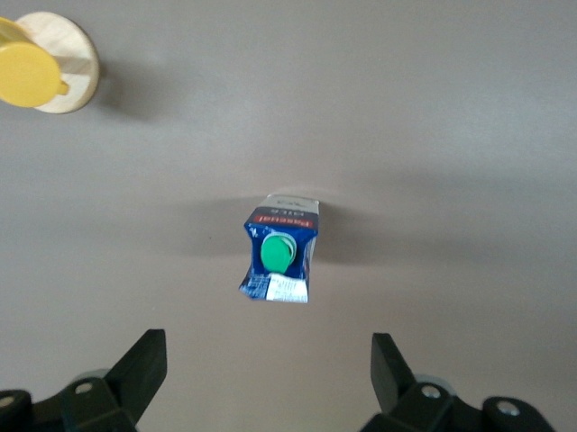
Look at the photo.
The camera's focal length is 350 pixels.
Is the yellow cup in the direction the gripper goes when it moves left in the camera image?
Yes
If the cap @ (279, 247) and the yellow cup traded places, would the yellow cup end up to the left or right of the cap @ (279, 247)?
Right
